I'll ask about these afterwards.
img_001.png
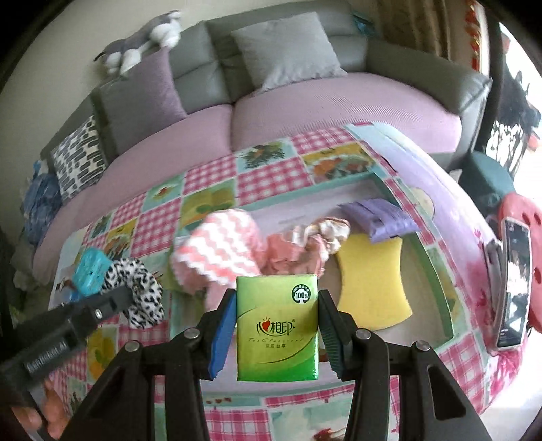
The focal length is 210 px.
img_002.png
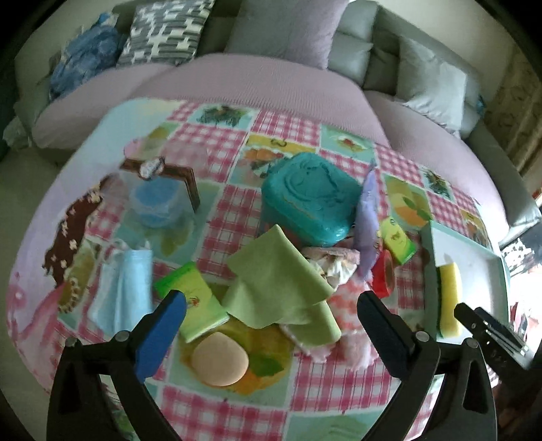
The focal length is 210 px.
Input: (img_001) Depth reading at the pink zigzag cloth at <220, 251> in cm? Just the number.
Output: 18.1
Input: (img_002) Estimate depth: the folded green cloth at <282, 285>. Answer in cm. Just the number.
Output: 15.5
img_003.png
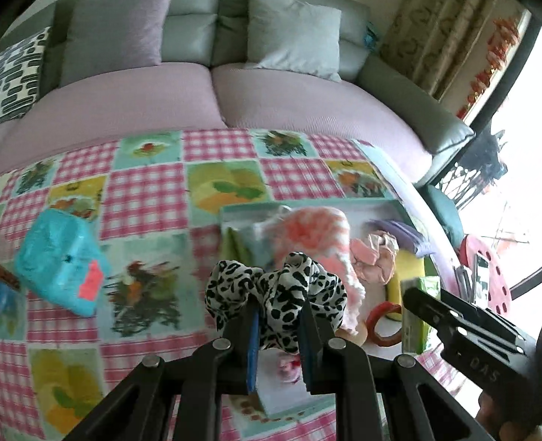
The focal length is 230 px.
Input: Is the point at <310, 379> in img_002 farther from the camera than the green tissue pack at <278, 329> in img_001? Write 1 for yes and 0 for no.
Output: 1
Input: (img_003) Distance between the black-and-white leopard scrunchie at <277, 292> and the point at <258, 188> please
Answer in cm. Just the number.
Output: 24.7
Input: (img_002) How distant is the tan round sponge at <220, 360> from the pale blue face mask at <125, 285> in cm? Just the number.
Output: 11.0
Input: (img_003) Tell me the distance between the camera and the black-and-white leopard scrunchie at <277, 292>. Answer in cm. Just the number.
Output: 10.2
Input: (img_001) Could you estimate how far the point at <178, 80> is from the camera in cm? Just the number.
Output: 70.6
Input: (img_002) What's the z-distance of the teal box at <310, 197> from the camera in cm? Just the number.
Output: 16.0
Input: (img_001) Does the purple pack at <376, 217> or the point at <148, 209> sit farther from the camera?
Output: point at <148, 209>
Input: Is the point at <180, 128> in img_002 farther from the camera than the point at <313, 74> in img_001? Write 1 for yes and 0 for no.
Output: 0
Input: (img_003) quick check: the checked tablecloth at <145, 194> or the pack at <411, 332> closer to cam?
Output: pack
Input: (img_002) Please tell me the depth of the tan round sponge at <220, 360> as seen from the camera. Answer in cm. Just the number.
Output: 15.4
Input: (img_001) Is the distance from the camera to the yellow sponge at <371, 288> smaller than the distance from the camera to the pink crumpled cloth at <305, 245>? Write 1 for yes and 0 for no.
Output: 1
